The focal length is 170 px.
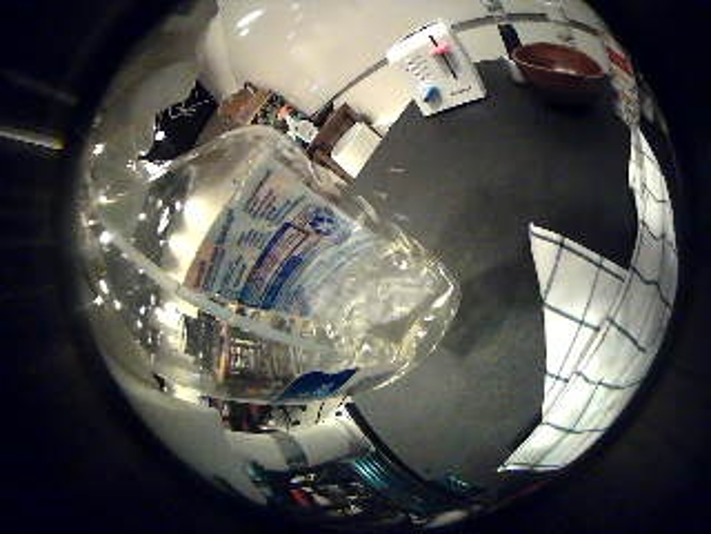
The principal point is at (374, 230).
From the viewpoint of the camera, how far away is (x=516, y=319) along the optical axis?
0.122m

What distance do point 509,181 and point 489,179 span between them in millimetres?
29

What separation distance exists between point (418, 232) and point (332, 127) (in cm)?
101.7

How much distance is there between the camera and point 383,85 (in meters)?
0.734

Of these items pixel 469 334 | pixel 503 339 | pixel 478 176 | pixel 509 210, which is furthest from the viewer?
pixel 478 176

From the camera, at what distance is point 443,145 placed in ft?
0.950

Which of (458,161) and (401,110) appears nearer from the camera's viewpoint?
(458,161)

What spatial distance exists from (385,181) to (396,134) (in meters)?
0.169

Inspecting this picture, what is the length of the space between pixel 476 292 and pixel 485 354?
0.229 feet

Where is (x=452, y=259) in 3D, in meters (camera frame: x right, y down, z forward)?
(0.092, 0.041, 0.198)

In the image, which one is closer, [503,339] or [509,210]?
[503,339]

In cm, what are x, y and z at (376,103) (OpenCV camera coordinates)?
(-1.5, -76.3, 88.6)

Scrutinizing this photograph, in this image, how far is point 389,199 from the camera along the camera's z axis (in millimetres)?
324

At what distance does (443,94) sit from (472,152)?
0.172m

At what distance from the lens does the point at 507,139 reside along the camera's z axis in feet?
0.669

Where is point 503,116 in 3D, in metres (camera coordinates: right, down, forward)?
(0.228, -0.202, 0.222)

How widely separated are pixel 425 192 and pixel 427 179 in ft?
0.094

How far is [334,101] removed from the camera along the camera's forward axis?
102.4 cm

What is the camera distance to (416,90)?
0.300 metres

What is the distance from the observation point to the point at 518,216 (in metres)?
0.160

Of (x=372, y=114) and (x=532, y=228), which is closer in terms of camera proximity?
(x=532, y=228)

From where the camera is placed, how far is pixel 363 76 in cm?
72.4

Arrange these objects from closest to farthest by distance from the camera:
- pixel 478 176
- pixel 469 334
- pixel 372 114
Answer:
1. pixel 469 334
2. pixel 478 176
3. pixel 372 114
